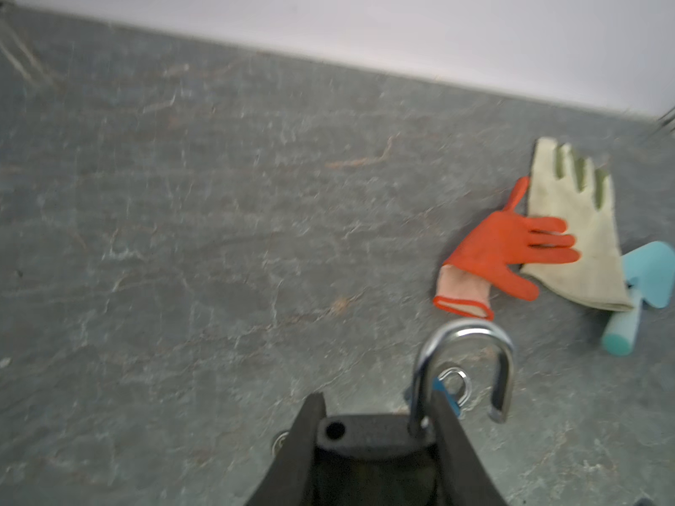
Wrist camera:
[request] Compare pixel x=662, y=137 with pixel x=405, y=299: which one is closer to the camera? Return JSON.
[reply] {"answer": "pixel x=405, y=299"}
[request] the depth at pixel x=397, y=224 (cm)? Return JSON.
[reply] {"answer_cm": 33.2}
[request] How far is pixel x=405, y=299 to pixel x=662, y=137 (cm)? Return JSON.
[reply] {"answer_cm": 65.5}
[request] Distance of pixel x=159, y=154 from the lens (cm)? Return JSON.
[reply] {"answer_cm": 33.9}
[request] Need depth of pixel x=195, y=83 from the camera. (in cm) Return JSON.
[reply] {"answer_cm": 39.0}
[request] Pixel x=425, y=250 — depth (cm)? Return JSON.
[reply] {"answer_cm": 32.2}
